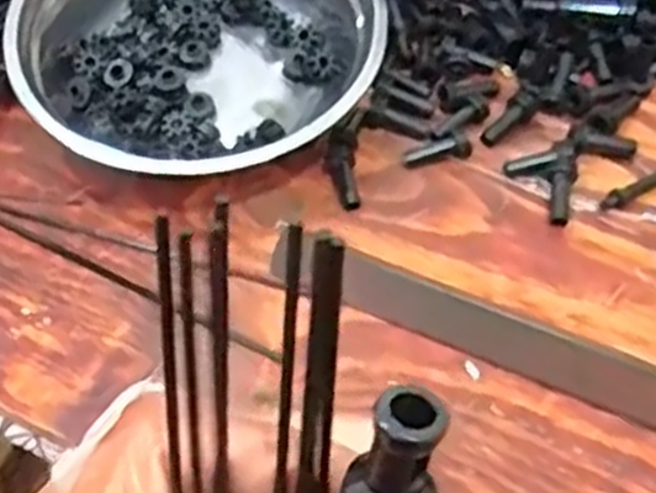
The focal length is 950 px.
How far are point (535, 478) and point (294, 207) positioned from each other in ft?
0.66

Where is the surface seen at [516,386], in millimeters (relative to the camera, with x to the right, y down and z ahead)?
(92, 69, 483)

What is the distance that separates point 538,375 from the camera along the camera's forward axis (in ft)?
1.58

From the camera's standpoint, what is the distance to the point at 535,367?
482 mm

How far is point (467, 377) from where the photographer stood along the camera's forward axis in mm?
485

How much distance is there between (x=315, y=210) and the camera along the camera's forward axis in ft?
1.83

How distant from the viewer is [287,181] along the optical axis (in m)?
0.57

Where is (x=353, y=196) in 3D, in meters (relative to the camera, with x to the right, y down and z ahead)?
(0.014, -0.029, 0.551)

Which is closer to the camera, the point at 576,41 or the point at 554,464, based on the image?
the point at 554,464

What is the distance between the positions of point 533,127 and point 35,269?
0.31m

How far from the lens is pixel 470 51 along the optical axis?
0.62 meters

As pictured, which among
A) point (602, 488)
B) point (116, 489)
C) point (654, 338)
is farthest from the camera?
point (654, 338)

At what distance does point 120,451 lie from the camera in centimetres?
22.6

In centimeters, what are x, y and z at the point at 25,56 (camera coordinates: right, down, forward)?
(-18.6, -11.8, 56.9)

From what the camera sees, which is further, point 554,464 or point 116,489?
point 554,464

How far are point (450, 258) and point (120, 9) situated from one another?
28.5 cm

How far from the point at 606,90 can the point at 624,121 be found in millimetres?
27

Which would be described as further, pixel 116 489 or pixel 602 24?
pixel 602 24

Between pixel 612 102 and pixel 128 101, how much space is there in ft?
0.97

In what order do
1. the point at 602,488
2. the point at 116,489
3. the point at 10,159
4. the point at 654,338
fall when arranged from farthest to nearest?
1. the point at 10,159
2. the point at 654,338
3. the point at 602,488
4. the point at 116,489

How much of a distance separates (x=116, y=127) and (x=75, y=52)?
2.66 inches

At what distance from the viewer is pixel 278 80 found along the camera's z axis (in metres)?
0.61

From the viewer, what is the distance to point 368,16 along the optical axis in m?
0.56
